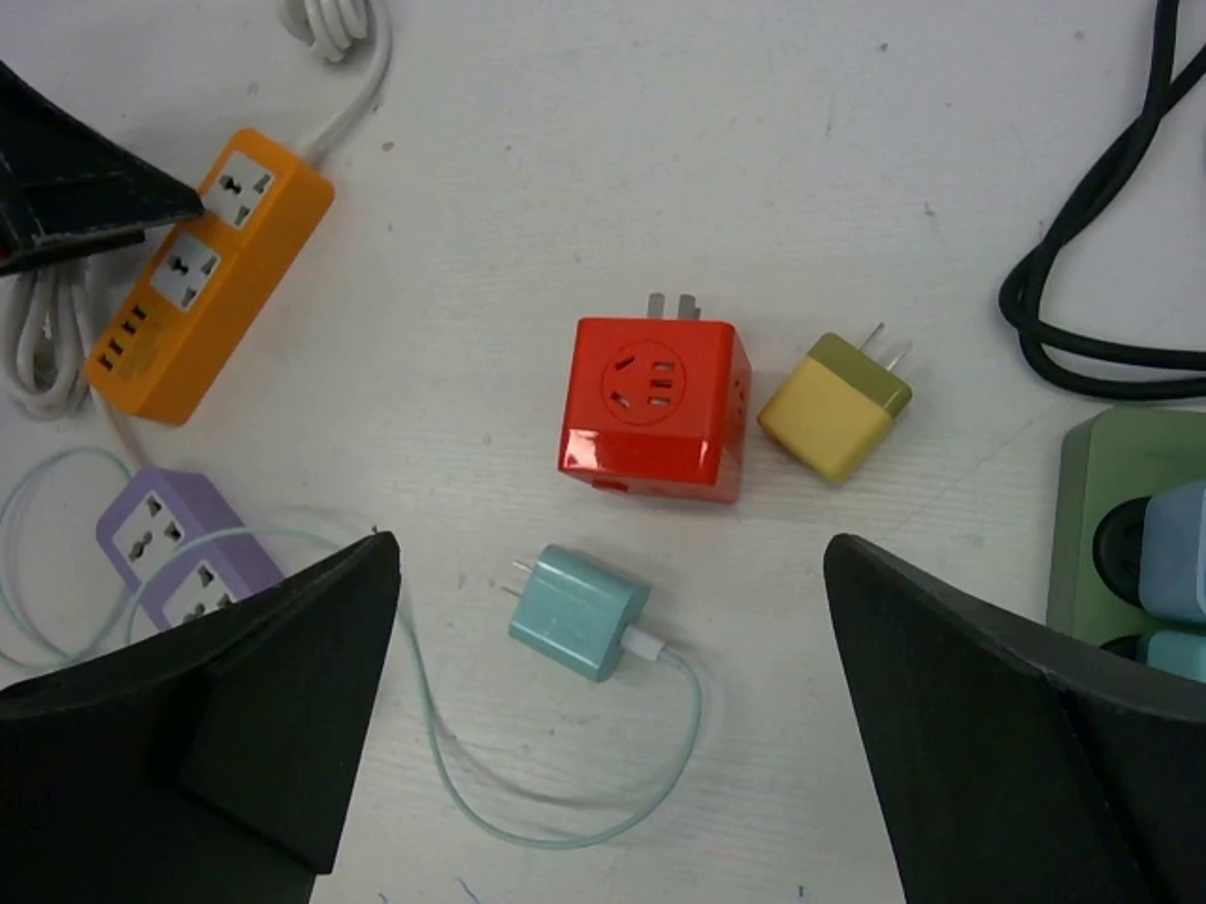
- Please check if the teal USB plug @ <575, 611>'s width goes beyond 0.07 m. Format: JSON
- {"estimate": false}
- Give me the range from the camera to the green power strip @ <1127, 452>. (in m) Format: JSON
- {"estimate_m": 0.243}
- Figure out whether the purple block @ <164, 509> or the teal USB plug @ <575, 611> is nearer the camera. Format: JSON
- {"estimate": "teal USB plug"}
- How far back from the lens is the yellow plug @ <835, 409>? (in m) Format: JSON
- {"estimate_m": 0.274}
